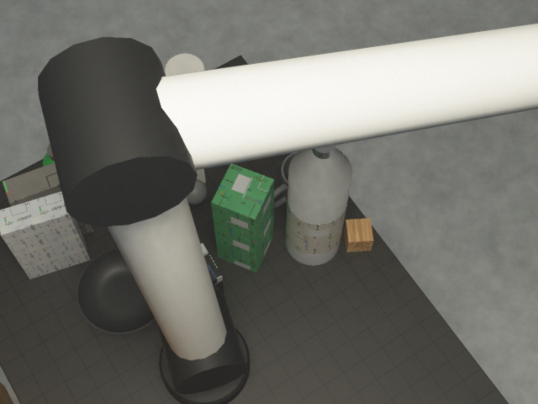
Q: Estimate the real-world distance between the box at [43, 236] and the cube at [358, 235]. Tell me briefly.
A: About 0.48 metres, straight-line.
Q: How much distance separates the camera from pixel [257, 80]? Tell me briefly.
A: Around 0.69 metres.
Q: From the bottle at [317, 204], how far is pixel [129, 78]? Answer in a sentence.
A: My estimate is 0.57 metres.
Q: Which one's nearer, the box at [43, 236] or pixel [129, 78]? Tell me briefly.
A: pixel [129, 78]
Q: Give me the depth of the bottle at [317, 204]. Tell me briefly.
A: Estimated at 1.19 metres.
